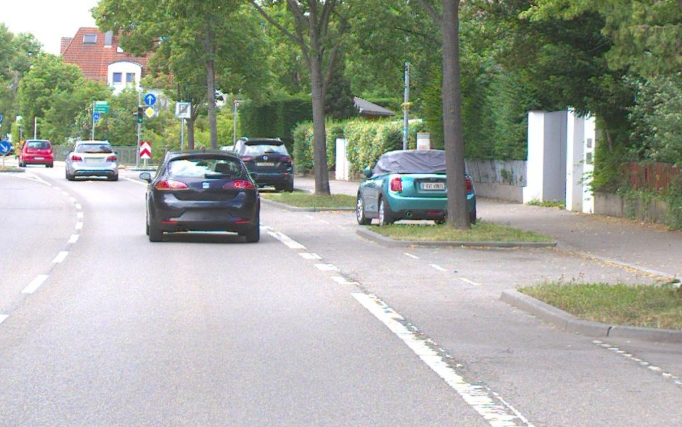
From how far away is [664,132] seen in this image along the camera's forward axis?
4154 centimetres

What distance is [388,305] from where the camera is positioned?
21628 millimetres

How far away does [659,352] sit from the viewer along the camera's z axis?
1708 centimetres

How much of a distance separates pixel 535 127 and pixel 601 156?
4.66 meters

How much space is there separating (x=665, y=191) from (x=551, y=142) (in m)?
9.78

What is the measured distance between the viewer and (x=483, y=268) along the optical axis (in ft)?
91.4

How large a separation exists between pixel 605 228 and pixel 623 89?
157 inches

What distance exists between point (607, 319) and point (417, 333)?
1.60 m

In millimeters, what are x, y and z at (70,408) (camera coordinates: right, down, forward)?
(-1567, 1117, 13041)

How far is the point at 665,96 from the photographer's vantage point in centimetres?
4096

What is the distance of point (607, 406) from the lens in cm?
1358

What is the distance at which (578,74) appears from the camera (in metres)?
43.2

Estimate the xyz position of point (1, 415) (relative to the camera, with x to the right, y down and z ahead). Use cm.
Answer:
(-189, 112, 1255)

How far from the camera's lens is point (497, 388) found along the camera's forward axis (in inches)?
571

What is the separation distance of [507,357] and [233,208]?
17711mm

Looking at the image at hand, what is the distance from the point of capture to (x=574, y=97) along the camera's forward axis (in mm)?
42833

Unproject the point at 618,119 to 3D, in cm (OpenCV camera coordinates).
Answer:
(544, -183, 4461)
